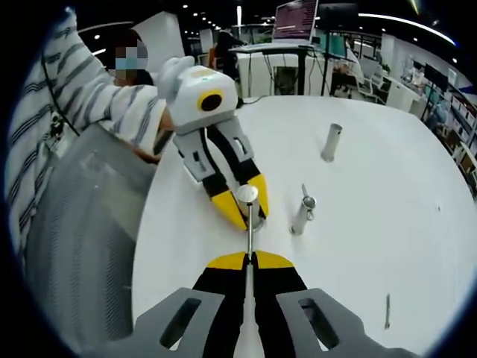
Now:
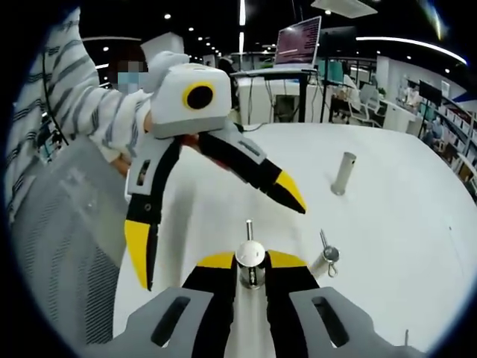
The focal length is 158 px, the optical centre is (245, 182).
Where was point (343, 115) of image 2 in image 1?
[346, 88]
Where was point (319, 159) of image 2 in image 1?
[312, 130]
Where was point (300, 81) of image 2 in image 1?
[299, 55]
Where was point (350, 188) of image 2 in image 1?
[338, 156]
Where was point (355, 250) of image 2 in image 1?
[339, 209]
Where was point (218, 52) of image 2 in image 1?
[214, 26]
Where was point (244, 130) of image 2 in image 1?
[244, 103]
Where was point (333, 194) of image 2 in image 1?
[322, 160]
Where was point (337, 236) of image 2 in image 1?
[324, 196]
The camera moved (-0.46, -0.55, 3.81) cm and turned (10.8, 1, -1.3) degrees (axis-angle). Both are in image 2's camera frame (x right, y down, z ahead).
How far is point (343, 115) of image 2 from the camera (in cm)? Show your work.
Same point in image 1: (346, 88)
Lens distortion: too large to triangulate
Estimated depth ≈ 191.5 cm
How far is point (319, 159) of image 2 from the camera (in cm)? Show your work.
Same point in image 1: (312, 130)
Lens distortion: too large to triangulate
Estimated depth ≈ 28.4 cm
